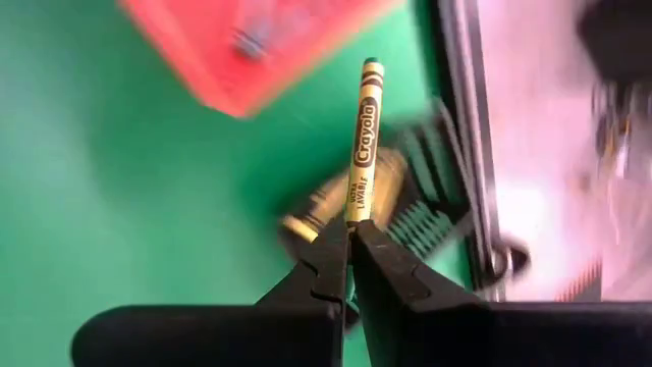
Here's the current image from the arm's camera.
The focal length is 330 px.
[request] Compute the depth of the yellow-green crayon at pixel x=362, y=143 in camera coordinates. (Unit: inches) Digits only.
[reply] 5
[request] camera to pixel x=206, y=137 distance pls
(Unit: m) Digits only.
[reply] 0.22
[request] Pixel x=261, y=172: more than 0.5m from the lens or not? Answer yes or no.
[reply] no
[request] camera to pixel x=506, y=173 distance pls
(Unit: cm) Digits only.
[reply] 178
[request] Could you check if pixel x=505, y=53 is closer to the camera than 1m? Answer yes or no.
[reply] no
